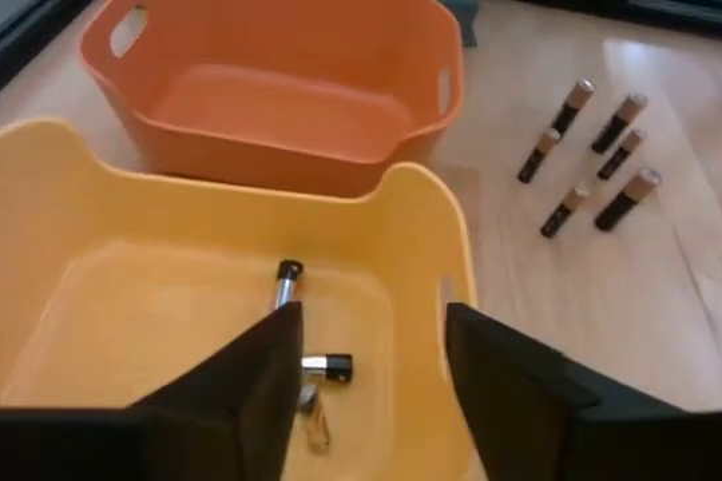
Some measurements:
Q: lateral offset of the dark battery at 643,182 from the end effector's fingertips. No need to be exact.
17 centimetres right.
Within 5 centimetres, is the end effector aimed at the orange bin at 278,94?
Nope.
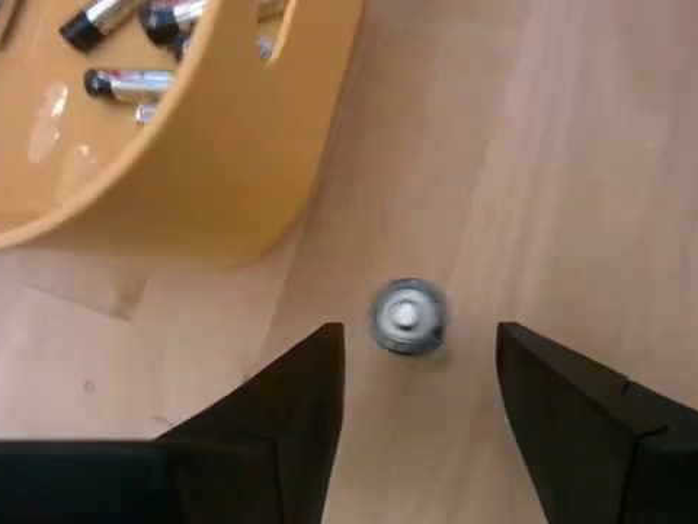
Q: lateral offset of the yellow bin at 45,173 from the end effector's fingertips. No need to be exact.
13 centimetres left.
